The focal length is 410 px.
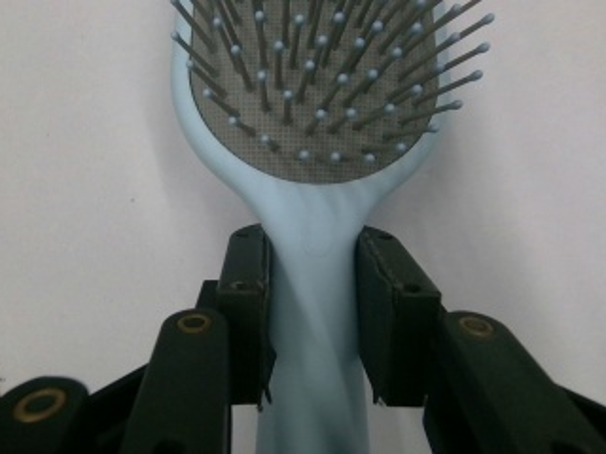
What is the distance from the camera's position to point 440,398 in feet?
0.228

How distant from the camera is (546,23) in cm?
14.3

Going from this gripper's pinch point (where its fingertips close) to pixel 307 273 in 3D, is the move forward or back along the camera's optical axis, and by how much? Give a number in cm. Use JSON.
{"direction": "back", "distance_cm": 2.4}

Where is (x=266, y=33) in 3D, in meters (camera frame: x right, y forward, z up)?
(-0.008, 0.088, 0.042)

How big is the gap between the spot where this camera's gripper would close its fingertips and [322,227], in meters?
0.023

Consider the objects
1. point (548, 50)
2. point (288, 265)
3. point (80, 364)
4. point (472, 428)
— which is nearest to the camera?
point (472, 428)

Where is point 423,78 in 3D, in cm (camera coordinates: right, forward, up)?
(2.6, 9.2, 3.2)

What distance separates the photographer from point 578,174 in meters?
0.139

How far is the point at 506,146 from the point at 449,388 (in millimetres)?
97

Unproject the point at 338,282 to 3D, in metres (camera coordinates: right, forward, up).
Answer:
(0.007, 0.090, -0.012)

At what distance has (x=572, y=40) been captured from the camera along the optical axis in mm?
143

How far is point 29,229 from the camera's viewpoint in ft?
0.388

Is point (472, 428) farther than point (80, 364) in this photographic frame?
No

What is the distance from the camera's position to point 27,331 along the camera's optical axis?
0.115 m

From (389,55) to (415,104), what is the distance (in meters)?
0.013

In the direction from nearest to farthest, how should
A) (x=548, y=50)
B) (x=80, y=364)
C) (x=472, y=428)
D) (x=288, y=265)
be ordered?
1. (x=472, y=428)
2. (x=288, y=265)
3. (x=80, y=364)
4. (x=548, y=50)

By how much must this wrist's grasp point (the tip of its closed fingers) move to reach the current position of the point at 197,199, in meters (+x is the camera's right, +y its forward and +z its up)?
(-0.032, 0.013, 0.015)

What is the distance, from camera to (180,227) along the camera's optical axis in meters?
0.124

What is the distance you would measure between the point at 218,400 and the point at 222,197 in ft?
0.272

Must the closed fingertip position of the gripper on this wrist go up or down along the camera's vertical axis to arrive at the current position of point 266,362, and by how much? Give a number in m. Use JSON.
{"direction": "down", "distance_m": 0.018}

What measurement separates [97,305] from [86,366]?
1.8cm

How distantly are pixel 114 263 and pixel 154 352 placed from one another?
7.1cm

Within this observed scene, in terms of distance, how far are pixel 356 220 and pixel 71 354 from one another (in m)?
0.093

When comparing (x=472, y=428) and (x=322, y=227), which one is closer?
(x=472, y=428)

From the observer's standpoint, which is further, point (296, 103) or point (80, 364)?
point (80, 364)

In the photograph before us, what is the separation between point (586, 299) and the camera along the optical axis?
0.441 feet

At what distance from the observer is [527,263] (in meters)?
0.134
